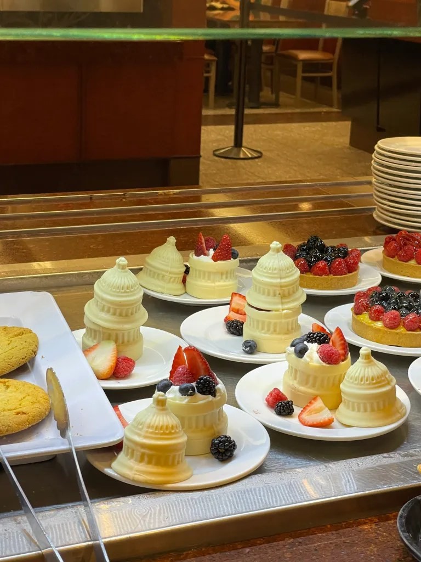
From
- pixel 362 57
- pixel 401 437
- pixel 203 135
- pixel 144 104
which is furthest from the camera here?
pixel 362 57

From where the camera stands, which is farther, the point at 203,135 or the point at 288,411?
the point at 203,135

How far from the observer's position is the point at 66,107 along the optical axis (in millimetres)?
2291

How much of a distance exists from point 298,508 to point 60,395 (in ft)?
0.92

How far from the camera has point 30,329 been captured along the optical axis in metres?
1.07

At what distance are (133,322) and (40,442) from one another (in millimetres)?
301

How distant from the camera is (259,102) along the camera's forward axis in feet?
12.7

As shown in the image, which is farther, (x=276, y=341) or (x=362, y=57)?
(x=362, y=57)

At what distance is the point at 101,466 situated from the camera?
795 millimetres

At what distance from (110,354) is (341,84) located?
3.50 metres

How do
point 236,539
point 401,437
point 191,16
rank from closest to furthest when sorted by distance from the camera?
point 236,539, point 401,437, point 191,16

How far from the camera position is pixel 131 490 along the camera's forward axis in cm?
78

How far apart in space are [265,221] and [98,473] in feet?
2.96

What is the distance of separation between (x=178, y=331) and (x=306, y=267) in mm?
313

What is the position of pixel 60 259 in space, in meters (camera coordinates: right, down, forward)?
(-0.26, -0.04, 1.34)

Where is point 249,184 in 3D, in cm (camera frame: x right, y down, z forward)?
(9, -22, 182)

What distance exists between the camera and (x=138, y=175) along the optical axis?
2.30 m

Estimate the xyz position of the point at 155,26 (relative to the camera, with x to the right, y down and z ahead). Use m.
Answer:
(-0.08, -0.35, 1.07)

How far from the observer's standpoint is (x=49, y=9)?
3.34 feet

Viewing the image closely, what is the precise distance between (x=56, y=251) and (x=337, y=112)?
10.4 feet

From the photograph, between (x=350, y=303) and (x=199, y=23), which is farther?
(x=350, y=303)

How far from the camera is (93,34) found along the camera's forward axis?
1.02 meters

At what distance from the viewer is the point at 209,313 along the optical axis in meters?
1.24
